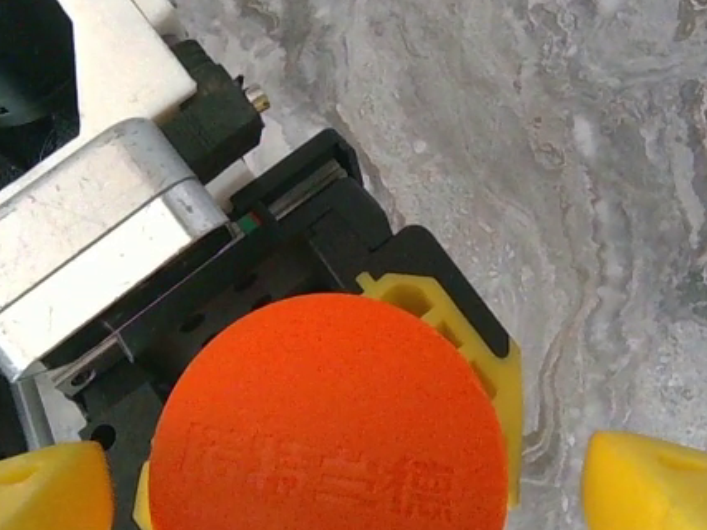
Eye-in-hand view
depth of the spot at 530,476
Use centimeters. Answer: About 37.7 cm
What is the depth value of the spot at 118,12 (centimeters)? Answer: About 10.9 cm
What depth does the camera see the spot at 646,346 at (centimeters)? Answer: About 37.7 cm
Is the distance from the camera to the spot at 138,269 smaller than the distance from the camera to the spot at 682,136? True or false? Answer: True
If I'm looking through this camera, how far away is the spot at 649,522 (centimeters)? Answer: About 7.8 cm
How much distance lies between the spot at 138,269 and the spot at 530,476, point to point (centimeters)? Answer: About 33.2 cm
